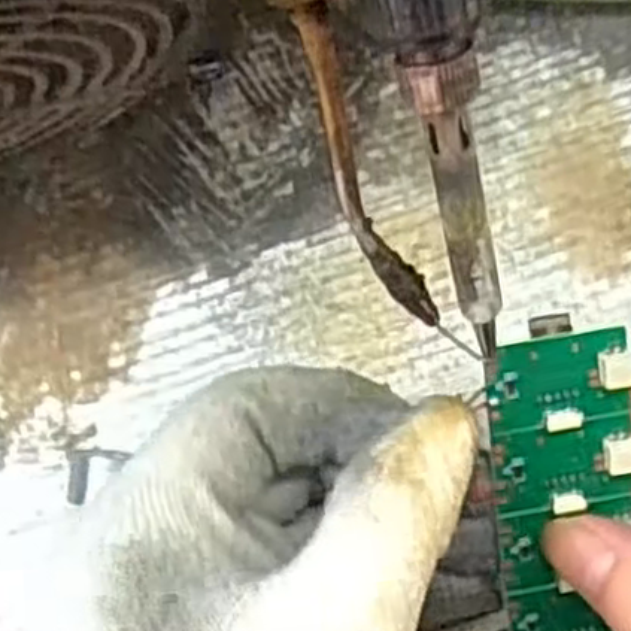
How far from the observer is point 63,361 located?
0.286 metres

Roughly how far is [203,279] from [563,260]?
9.5 cm

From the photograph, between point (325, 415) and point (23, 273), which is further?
point (23, 273)

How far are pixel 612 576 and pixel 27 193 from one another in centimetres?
17.5

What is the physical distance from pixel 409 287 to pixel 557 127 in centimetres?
10.7

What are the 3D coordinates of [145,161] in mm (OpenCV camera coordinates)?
(-44, -40, 288)

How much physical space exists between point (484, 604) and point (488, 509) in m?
0.029

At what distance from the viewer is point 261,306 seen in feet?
0.941

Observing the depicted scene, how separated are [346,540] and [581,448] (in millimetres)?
63

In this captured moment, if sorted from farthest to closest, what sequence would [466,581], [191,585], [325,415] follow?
[466,581] → [325,415] → [191,585]

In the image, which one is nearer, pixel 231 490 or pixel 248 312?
pixel 231 490

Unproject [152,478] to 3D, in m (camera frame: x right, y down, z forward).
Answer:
(-0.032, 0.032, 0.212)

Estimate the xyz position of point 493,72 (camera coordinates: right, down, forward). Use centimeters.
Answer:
(4.7, -6.4, 28.9)

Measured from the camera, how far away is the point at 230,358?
287mm

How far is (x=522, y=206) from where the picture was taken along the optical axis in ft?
0.940

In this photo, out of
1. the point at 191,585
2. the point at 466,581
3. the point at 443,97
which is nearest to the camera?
the point at 443,97

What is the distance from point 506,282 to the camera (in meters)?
0.286

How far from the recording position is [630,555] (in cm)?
22.1

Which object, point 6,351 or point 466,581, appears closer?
point 466,581

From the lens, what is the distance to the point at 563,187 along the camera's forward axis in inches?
11.28

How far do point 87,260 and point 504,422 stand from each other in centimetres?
12.2

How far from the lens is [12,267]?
28.8 centimetres

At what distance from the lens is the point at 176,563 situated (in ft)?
0.663
